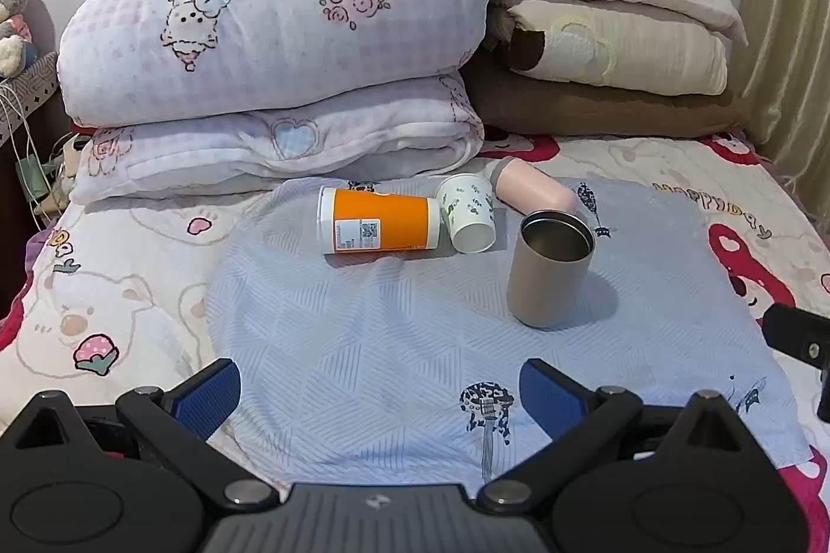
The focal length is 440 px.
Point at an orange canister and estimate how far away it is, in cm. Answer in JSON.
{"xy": [357, 221], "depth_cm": 48.4}
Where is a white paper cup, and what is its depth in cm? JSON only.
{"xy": [463, 197], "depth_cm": 51.5}
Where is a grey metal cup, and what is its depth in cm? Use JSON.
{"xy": [555, 243], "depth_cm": 41.8}
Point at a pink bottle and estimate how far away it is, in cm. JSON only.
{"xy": [523, 186], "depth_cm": 54.6}
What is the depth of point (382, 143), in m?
0.615
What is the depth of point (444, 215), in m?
0.530
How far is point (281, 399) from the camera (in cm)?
39.5
